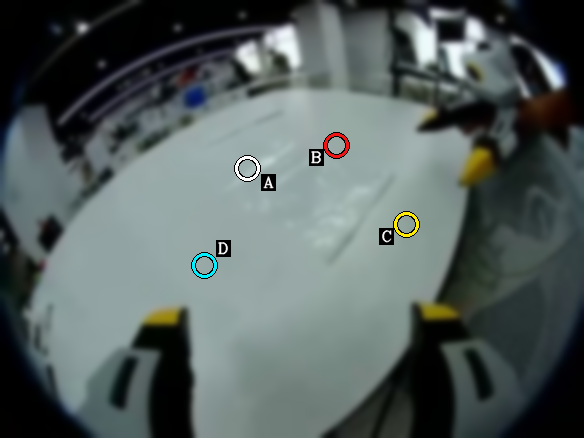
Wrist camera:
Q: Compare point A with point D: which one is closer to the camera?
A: point D
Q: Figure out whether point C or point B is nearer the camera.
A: point C
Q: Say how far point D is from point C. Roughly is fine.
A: roughly 23 centimeters
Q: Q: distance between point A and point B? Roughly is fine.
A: roughly 17 centimeters
